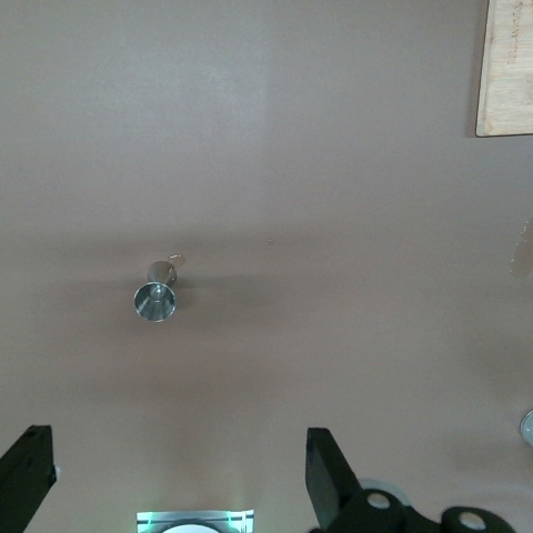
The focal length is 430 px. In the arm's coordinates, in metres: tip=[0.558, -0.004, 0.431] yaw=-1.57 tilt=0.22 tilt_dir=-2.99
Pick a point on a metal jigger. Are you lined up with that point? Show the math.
Metal jigger: pixel (154, 300)
Where the gripper would land: (190, 221)
Offset right in the picture ≈ -0.043 m
Offset up in the picture ≈ -0.072 m
Picture right, in the arm's axes = (cos(yaw), sin(yaw)) = (cos(-1.57), sin(-1.57)) = (0.001, -1.000)
Picture up, in the arm's axes = (-sin(yaw), cos(yaw)) = (1.000, 0.001)
Move = offset right * picture right + offset up * picture up = -0.043 * (0.001, -1.000) + (-0.072) * (1.000, 0.001) = (-0.072, 0.043) m
New position = tip + move = (0.558, -0.004) + (-0.072, 0.043) = (0.486, 0.039) m
Length of the move = sqrt((-0.072)^2 + 0.043^2) = 0.084 m
Lined up (within 0.02 m)? 0.084 >= 0.02, so no
